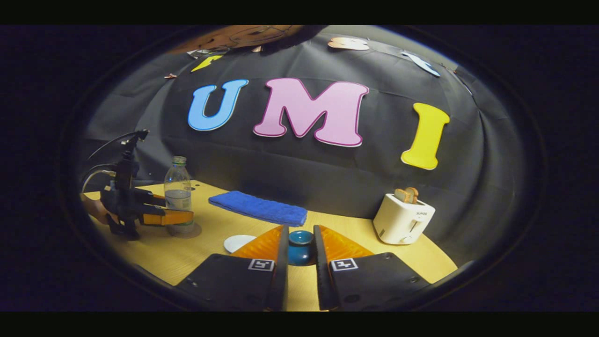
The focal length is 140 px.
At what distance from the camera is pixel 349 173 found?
0.46 m

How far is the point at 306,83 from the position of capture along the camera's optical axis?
0.38 metres

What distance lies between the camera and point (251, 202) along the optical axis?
1.638 feet

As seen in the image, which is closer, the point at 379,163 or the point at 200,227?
the point at 200,227

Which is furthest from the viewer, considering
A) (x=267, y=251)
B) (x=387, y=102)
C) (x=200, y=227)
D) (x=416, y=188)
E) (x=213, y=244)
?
(x=416, y=188)

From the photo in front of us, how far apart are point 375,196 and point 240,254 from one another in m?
0.50

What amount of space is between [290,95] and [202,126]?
1.455 feet

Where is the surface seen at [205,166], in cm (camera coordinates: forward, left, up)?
(57.8, 46.8, 7.3)

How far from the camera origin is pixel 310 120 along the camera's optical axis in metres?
0.42

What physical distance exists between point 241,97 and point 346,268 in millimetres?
625

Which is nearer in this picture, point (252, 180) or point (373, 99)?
point (373, 99)

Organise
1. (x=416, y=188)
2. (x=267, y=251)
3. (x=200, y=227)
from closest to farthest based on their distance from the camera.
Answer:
(x=267, y=251) < (x=200, y=227) < (x=416, y=188)

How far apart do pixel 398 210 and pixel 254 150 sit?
1.720 feet

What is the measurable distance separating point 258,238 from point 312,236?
0.05 meters

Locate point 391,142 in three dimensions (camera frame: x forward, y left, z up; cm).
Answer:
(39.0, -31.7, 14.5)

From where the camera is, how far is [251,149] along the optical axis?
1.632ft

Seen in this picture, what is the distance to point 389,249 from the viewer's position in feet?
0.96

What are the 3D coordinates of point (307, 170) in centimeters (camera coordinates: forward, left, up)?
(48.6, -2.7, 3.6)

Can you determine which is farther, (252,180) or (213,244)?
(252,180)

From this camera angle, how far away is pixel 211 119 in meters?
0.48

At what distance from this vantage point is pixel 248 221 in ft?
1.31

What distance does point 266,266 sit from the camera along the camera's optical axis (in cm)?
6.3

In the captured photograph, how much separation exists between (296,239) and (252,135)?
46.6cm
